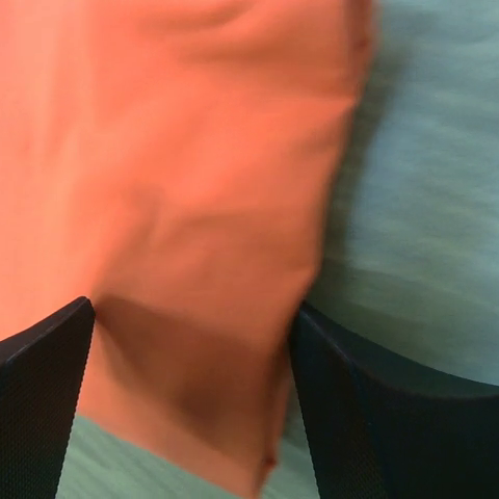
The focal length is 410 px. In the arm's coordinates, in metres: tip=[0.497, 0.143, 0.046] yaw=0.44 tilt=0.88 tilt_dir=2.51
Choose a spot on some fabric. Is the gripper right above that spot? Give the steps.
Fabric: pixel (133, 155)
Going straight down, the gripper lands at: (187, 305)
Error right in the image ≈ -0.021 m
Error up in the image ≈ 0.054 m
Image right, in the arm's axes = (cos(yaw), sin(yaw)) = (cos(0.44), sin(0.44)) = (0.905, 0.426)
Image up, in the arm's axes = (-sin(yaw), cos(yaw)) = (-0.426, 0.905)
Move = error right × image right + error up × image up = -0.021 × (0.905, 0.426) + 0.054 × (-0.426, 0.905) = (-0.042, 0.040) m
Goal = tip + move = (0.497, 0.143) + (-0.042, 0.040) = (0.455, 0.183) m
Length of the move = √((-0.042)² + 0.040²) = 0.058 m
Lined up (within 0.02 m)? 0.058 ≥ 0.02, so no
